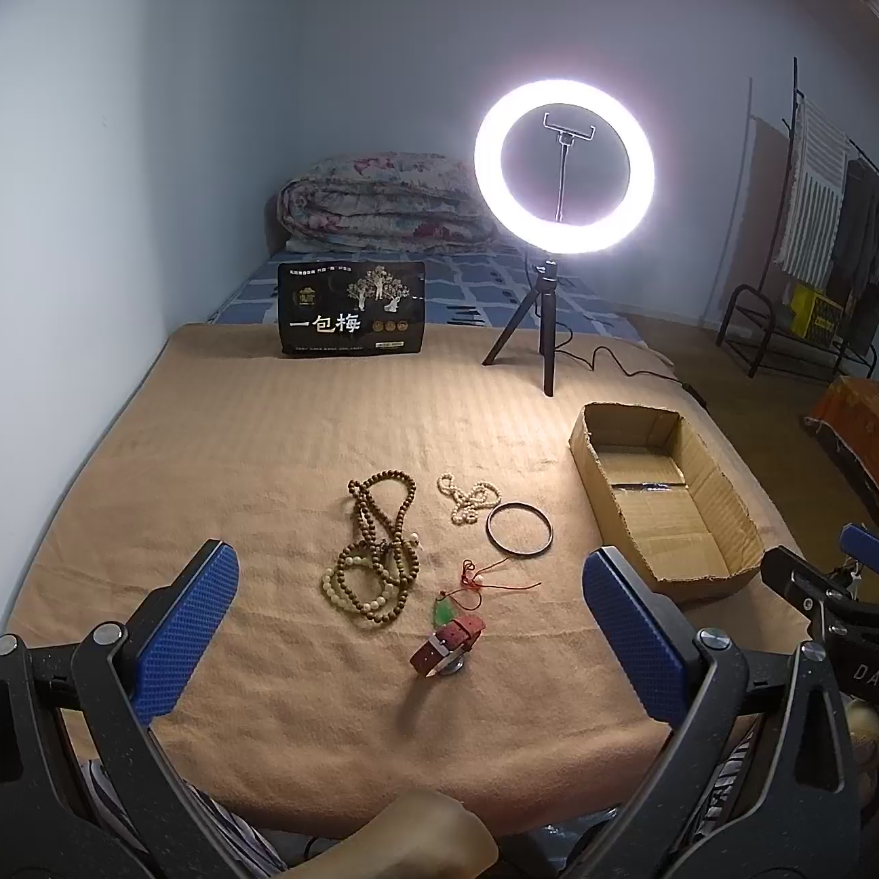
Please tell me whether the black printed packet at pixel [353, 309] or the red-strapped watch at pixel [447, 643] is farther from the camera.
black printed packet
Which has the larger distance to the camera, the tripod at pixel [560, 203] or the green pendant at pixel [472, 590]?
tripod
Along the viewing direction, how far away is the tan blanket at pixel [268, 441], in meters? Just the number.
0.496
